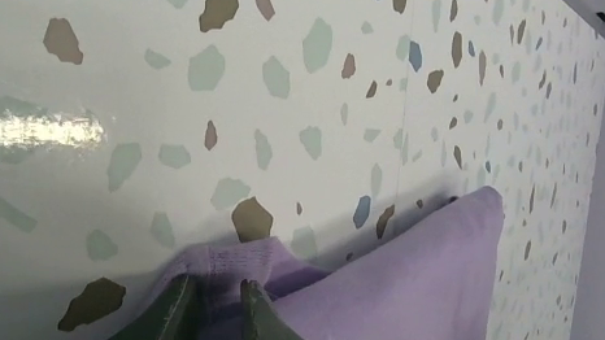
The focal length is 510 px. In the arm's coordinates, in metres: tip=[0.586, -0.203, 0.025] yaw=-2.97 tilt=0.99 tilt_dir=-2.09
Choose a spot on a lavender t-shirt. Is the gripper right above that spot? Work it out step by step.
Lavender t-shirt: pixel (405, 303)
Spot straight below the gripper: (193, 278)
Gap right in the picture ≈ 0.109 m
Gap up in the picture ≈ -0.030 m
Picture right, in the arm's axes = (cos(yaw), sin(yaw)) = (cos(-2.97), sin(-2.97)) = (-0.985, -0.171)
Picture up, in the arm's axes = (-sin(yaw), cos(yaw)) = (0.171, -0.985)
Move = gap right * picture right + gap up * picture up = 0.109 * (-0.985, -0.171) + (-0.030) * (0.171, -0.985) = (-0.112, 0.011) m
Target = tip + move = (0.586, -0.203) + (-0.112, 0.011) = (0.474, -0.192) m
Length of the move = sqrt((-0.112)^2 + 0.011^2) = 0.113 m
Lined up (within 0.02 m)? 0.113 >= 0.02, so no
